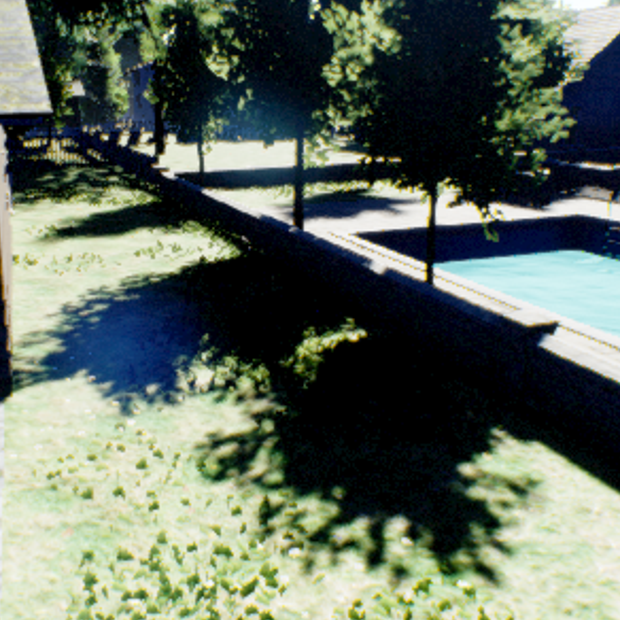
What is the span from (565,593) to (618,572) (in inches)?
21.5

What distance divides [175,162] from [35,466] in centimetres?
3414

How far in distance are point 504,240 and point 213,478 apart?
50.8 feet

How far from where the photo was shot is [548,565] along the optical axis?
584cm

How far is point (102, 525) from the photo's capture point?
586 cm

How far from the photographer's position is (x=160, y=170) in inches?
1009

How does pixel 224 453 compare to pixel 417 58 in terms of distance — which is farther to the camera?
pixel 417 58

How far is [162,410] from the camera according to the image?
7965 mm

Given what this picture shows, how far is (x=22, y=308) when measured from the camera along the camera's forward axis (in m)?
11.5

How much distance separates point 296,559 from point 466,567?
1283mm

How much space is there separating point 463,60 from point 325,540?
25.3 feet

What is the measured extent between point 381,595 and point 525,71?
8440mm

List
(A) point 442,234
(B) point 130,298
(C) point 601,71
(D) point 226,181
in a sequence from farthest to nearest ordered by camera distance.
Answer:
(C) point 601,71, (D) point 226,181, (A) point 442,234, (B) point 130,298

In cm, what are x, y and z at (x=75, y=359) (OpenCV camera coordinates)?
(-336, 69, 932)

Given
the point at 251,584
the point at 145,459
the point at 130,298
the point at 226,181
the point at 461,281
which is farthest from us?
the point at 226,181

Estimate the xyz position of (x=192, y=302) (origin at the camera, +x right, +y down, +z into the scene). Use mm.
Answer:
(-2182, -166, 12073)

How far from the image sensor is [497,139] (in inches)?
432

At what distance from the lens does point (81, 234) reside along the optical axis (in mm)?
17877

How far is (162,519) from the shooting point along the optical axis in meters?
6.01

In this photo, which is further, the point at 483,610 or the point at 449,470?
the point at 449,470

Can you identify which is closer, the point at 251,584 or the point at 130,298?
the point at 251,584

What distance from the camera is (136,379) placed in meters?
8.80

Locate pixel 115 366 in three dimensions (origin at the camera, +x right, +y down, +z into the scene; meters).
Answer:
(-2.71, 0.75, 9.17)
